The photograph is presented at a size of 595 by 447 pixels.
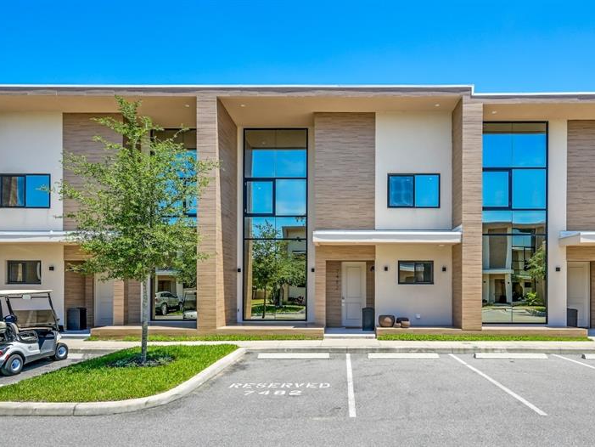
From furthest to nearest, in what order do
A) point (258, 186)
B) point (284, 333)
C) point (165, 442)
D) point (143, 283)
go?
1. point (258, 186)
2. point (284, 333)
3. point (143, 283)
4. point (165, 442)

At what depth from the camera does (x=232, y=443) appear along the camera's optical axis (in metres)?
7.36

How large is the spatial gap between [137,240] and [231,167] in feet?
25.4

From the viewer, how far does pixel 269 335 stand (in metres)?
16.3

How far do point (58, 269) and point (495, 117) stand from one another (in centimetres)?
1631

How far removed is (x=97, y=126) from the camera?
717 inches

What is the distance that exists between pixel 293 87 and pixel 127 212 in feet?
24.2

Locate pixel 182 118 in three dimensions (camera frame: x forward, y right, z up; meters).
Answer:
(18.53, -4.13, 3.77)

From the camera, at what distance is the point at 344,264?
18726 mm

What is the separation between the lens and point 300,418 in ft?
27.6

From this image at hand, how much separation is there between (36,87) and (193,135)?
516 cm

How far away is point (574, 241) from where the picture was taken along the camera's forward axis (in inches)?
656

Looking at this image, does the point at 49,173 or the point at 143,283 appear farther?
the point at 49,173

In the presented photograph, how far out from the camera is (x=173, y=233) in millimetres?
11624

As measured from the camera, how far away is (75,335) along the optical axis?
56.3 feet

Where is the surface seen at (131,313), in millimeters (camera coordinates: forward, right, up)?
(18477, -5890, -3194)

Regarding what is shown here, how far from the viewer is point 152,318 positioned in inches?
738

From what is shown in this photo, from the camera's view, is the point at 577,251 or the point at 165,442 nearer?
the point at 165,442

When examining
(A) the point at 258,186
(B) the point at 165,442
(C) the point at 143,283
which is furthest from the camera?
(A) the point at 258,186

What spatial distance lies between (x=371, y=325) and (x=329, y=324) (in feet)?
5.22

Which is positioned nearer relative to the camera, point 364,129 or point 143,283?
point 143,283

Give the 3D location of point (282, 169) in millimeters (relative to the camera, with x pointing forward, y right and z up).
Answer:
(19149, -562, 2017)

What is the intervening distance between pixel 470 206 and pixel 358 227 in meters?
3.83
